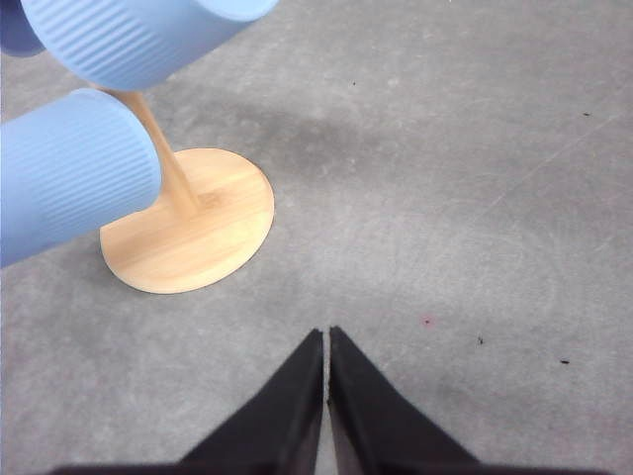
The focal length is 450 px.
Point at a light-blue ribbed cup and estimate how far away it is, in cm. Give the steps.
Location: (82, 165)
Endpoints: (37, 109), (88, 230)
Size in the image = √((88 − 37)² + (230 − 109)²) = 131 px
Physical size ≈ 6.6 cm
Depth = focal length × physical size / size in the image = 450 × 6.6 / 131 = 22.7 cm
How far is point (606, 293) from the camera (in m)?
0.317
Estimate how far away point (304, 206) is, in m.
0.389
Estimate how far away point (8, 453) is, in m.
0.296
